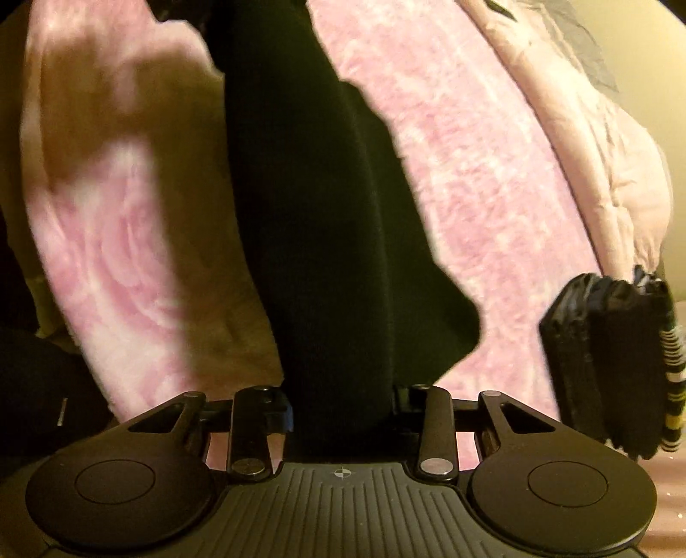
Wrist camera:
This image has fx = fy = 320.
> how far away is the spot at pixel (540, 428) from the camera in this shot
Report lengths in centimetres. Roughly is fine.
Close to 7 cm.
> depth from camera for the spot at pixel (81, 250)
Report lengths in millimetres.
Somewhere near 155 mm.
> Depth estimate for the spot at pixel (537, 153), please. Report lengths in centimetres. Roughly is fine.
62 cm or so.
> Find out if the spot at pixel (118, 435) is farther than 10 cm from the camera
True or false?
False.
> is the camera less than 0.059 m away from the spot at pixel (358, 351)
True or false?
False.
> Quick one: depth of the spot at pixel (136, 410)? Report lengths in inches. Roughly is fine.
Close to 6 in.
